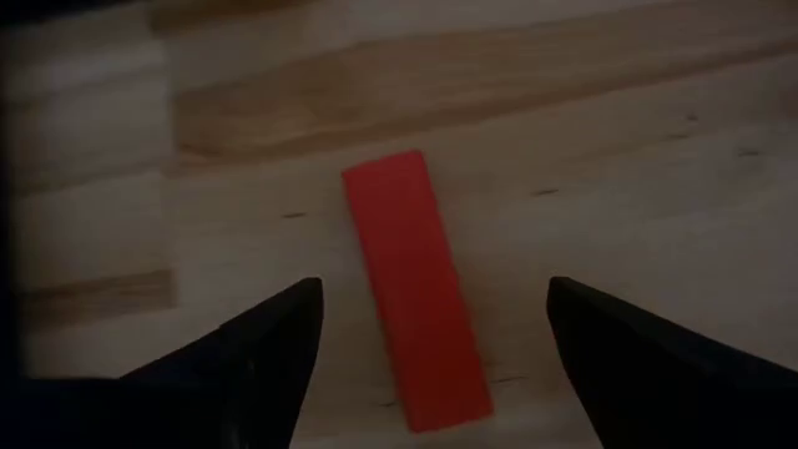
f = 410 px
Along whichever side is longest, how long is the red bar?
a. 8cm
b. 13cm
a. 8cm
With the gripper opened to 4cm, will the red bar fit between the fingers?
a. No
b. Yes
b. Yes
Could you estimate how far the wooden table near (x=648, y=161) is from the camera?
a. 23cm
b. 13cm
b. 13cm
